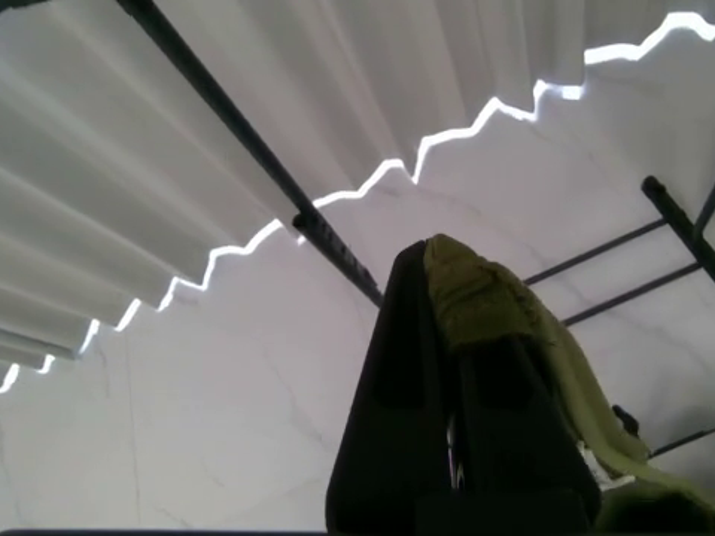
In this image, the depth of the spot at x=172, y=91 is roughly 1.1 m.
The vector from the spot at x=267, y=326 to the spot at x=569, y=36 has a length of 1.2 m.
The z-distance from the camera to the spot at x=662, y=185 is 1.2 m.
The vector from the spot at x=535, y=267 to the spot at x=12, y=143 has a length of 1.3 m.
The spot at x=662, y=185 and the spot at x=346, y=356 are 1.0 m apart.
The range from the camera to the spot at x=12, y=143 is 1.1 m.
